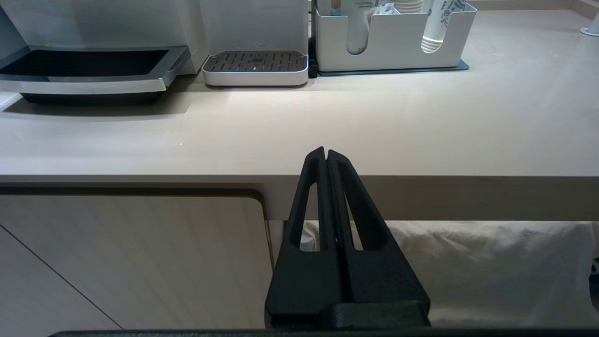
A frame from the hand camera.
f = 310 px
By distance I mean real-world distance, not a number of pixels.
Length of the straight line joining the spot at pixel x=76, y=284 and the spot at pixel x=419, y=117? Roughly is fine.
Roughly 0.71 m
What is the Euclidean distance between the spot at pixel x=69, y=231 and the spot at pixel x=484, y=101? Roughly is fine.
Roughly 0.69 m
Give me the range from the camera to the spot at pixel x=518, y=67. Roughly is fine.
Roughly 0.59 m
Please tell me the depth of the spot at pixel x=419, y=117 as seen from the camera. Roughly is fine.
Roughly 0.47 m
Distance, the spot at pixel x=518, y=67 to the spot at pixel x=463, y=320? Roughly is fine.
Roughly 0.58 m
